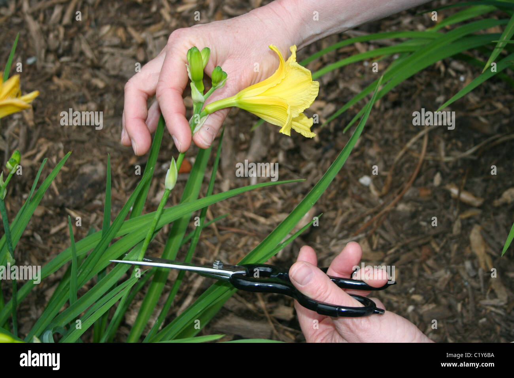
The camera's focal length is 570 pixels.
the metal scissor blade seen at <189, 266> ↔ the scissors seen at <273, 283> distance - 53 millimeters
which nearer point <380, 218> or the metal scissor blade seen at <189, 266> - The metal scissor blade seen at <189, 266>
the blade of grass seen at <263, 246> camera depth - 370 millimeters
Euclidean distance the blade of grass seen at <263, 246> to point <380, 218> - 209 millimeters
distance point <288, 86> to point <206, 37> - 88 millimeters
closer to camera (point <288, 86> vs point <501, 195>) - Point <288, 86>
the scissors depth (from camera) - 353 millimeters
